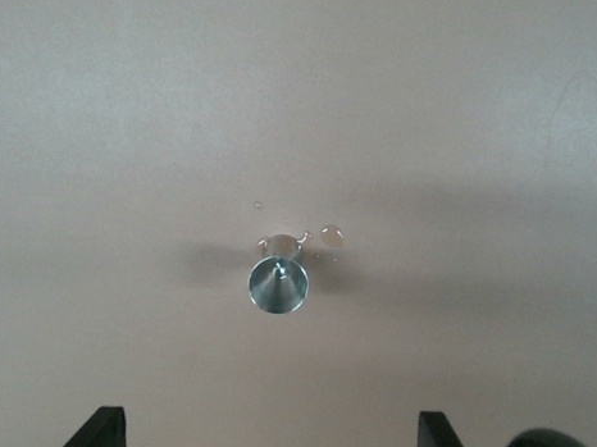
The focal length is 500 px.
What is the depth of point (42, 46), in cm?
46.6
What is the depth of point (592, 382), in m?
0.542
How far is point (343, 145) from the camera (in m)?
0.487
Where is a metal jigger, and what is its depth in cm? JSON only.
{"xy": [279, 283], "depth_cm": 41.0}
